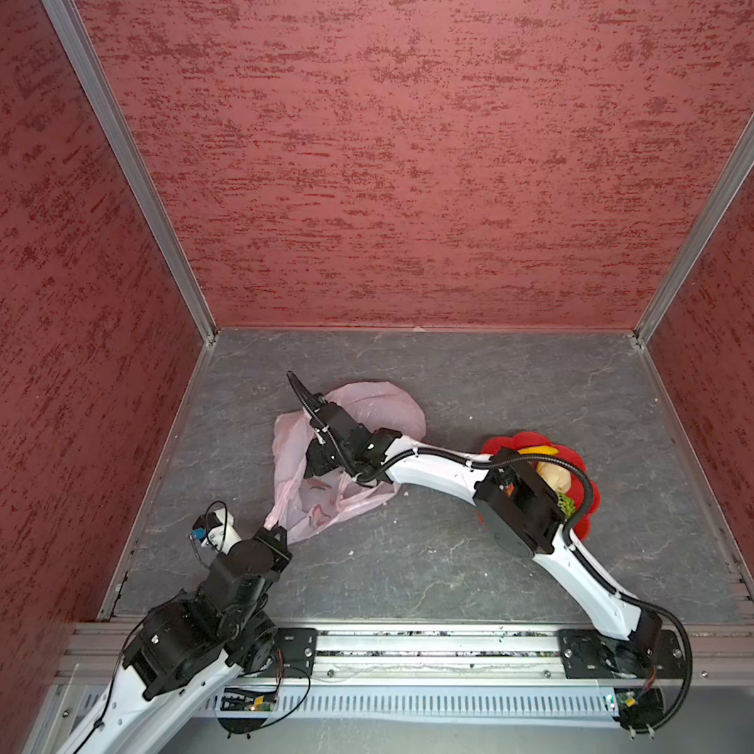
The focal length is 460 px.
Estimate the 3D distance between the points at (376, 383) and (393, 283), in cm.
28.1
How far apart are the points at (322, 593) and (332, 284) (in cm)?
70.7
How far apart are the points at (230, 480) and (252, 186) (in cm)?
61.9
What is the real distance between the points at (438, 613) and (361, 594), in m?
0.140
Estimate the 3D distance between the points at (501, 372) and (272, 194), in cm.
67.6
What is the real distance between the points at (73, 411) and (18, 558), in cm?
23.1
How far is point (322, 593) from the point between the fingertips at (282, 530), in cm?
14.8
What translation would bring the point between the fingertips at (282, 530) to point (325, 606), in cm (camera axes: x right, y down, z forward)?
6.8, 14.5, 3.1
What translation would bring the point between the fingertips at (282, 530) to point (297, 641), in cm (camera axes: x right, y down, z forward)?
2.9, 18.0, -1.5
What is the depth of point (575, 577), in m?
0.622
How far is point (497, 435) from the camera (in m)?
1.031
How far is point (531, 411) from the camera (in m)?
1.085
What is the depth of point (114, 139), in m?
0.857
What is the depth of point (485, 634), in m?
0.789
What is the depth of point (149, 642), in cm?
52.3
